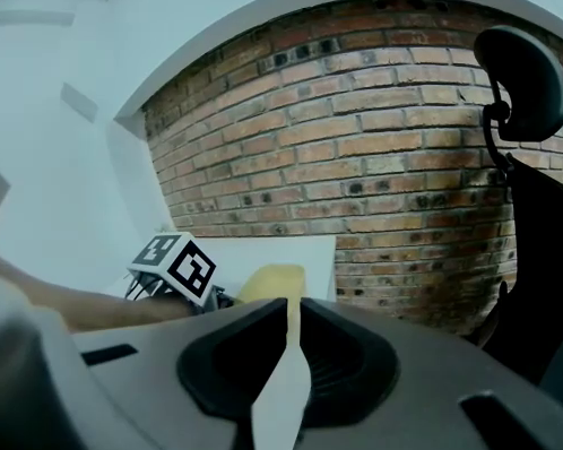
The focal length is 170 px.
Check whether the distance from the camera to the surface at (198, 119) exceeds 90 cm. Yes or no?
no
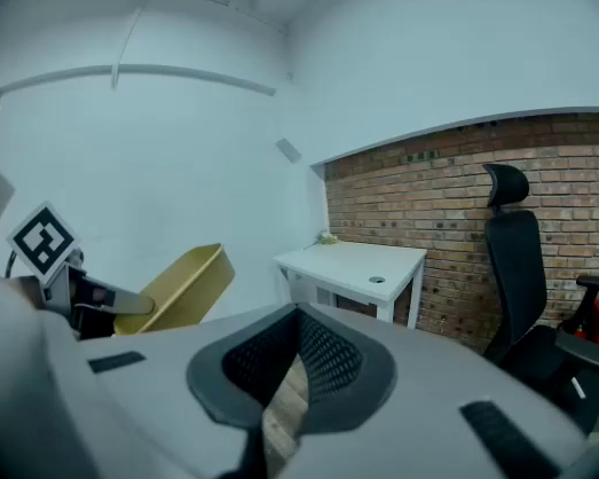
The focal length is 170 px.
Check whether the distance from the camera to the surface at (416, 120) exceeds 30 cm. Yes or no?
yes
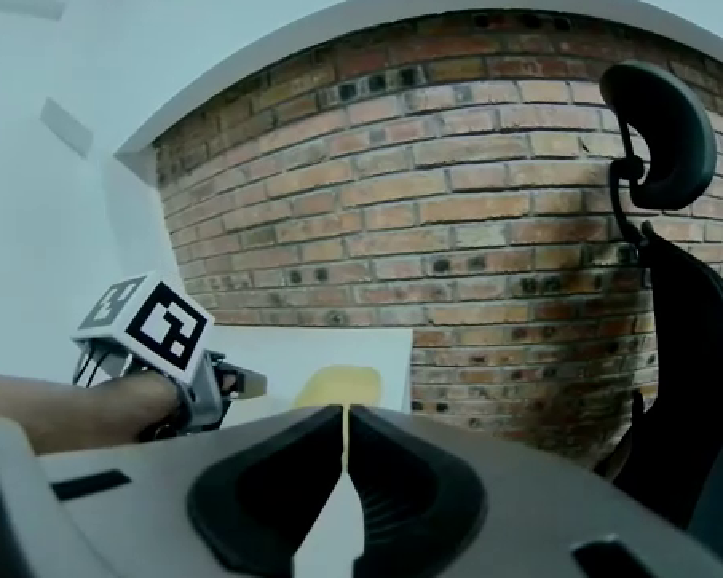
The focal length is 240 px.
Check whether the distance from the camera to the surface at (388, 152) exceeds 30 cm. Yes or no?
yes
